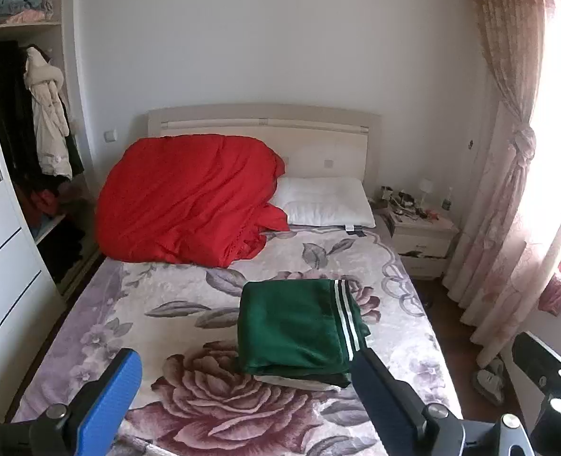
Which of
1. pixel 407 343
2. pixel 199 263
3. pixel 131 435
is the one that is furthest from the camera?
pixel 199 263

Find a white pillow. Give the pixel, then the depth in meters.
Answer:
(325, 205), 1.456 meters

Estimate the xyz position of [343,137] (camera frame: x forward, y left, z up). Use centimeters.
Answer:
(155.7, -35.6, 51.1)

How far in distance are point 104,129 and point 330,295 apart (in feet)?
6.352

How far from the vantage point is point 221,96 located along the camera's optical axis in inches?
62.75

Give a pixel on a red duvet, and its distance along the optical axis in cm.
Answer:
(185, 198), 118.7 cm

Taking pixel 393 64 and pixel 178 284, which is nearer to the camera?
pixel 178 284

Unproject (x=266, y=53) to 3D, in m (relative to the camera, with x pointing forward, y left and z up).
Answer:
(1.455, 0.047, 1.004)

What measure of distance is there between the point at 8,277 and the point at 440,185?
2594 millimetres

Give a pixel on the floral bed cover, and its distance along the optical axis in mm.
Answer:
[195,421], 548 mm

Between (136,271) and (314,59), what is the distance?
143.3 cm

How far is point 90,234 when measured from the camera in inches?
85.62

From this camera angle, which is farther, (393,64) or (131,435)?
(393,64)

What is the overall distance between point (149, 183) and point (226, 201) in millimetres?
375

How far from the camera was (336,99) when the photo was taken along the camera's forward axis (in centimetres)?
157.0

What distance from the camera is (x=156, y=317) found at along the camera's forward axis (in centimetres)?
85.8

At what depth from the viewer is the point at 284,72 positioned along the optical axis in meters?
1.503

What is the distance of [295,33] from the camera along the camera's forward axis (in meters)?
1.386

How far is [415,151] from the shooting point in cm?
168.6

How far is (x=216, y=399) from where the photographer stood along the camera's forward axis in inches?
24.05
